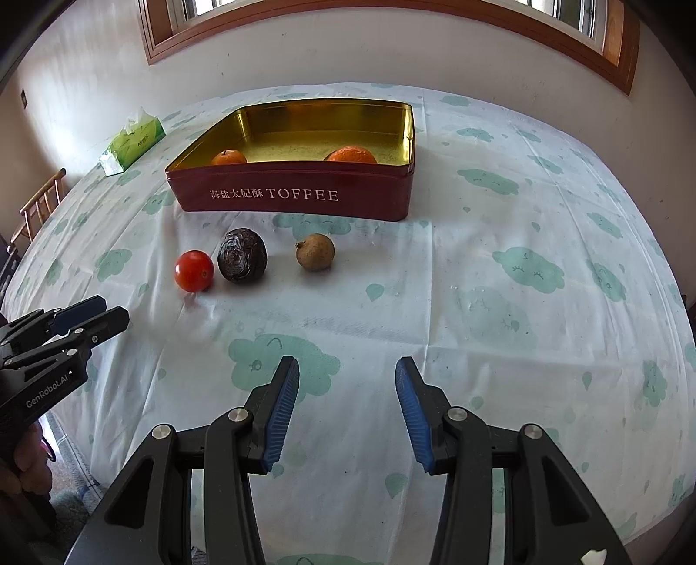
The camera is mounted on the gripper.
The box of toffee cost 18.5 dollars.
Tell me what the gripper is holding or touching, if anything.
The gripper's jaws are open and holding nothing.
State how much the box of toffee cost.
18.5 dollars
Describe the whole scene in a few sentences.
A table covered with a white cloth patterned with green clouds and drops stands near a wood-framed window. A dark red tin with a gold inside holds orange fruits, and three small round items sit in a row in front of it. Open black gripper jaws with blue pads reach in from the bottom, and another gripper is visible at the left.
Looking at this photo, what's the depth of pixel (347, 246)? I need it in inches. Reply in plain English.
The depth is 7.7 inches.
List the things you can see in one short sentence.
There is a tin with orange fruits in it, a small red tomato, a dark wrinkled fruit, a small round brown fruit, a green tissue pack, a chair, a window and gripper jaws on a covered table.
